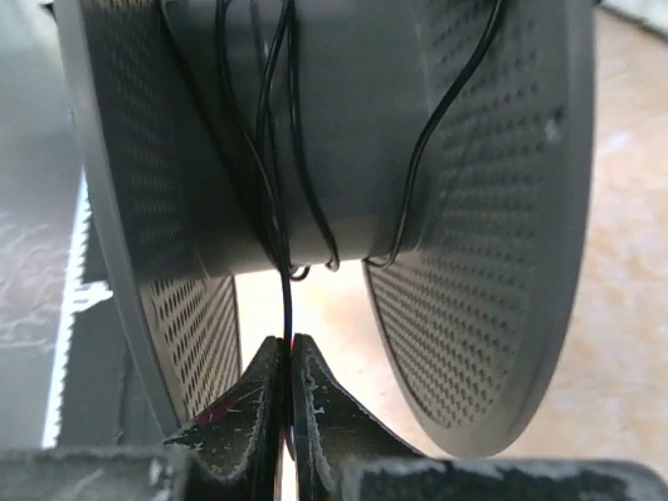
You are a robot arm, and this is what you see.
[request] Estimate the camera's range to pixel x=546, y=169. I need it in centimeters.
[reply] 8.4 centimeters
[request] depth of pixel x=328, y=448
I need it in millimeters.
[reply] 75 millimeters
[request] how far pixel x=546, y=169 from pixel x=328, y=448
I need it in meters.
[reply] 0.052 meters
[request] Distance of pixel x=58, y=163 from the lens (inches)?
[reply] 19.8 inches
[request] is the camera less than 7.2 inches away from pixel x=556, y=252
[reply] Yes
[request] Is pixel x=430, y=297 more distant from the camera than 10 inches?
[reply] No
